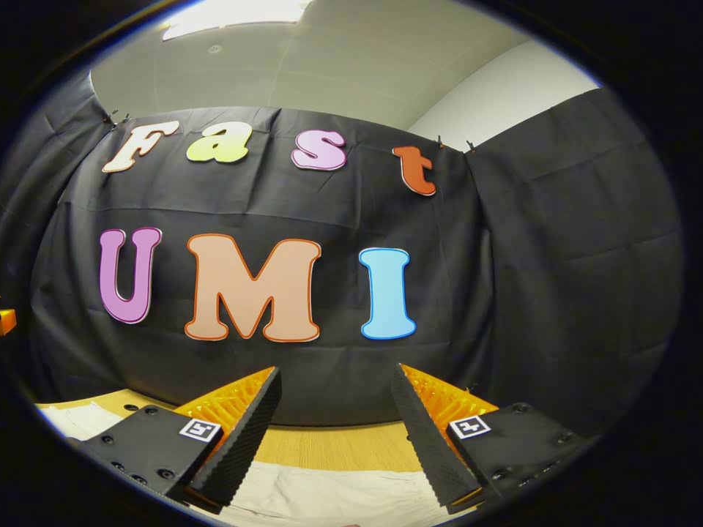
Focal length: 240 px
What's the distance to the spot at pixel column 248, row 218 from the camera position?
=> Roughly 55.2 centimeters.
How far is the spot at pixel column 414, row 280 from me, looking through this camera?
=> Roughly 69.1 centimeters.
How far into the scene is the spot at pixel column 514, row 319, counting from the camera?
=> Roughly 69.4 centimeters.
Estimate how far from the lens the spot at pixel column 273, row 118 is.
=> Roughly 69.8 centimeters.
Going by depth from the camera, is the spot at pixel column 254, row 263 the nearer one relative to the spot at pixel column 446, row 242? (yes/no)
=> Yes.
